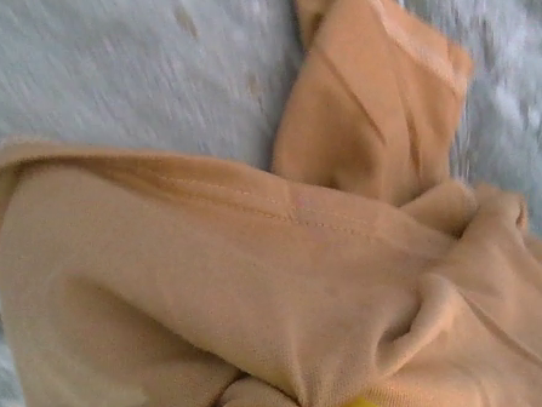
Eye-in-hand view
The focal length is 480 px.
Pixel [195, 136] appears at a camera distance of 18.7 cm.
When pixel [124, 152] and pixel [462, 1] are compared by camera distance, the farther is pixel [462, 1].
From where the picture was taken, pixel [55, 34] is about 16.1 cm away.
